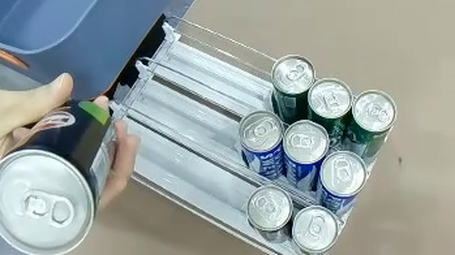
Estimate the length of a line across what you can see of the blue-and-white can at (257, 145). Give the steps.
Actual size ≈ 4.4 cm
Edges: (242, 146), (281, 144)
Size in pixels = sqrt((281 - 242)^2 + (146 - 144)^2) = 39 px
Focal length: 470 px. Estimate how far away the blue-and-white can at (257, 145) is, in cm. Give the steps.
Distance = focal length * actual size / size in pixels = 470 * 4.4 / 39 = 53.0 cm
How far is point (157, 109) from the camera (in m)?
0.687
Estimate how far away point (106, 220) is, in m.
0.648
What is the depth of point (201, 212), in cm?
64.3
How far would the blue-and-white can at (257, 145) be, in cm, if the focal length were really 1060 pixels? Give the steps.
Distance = focal length * actual size / size in pixels = 1060 * 4.4 / 39 = 119.6 cm
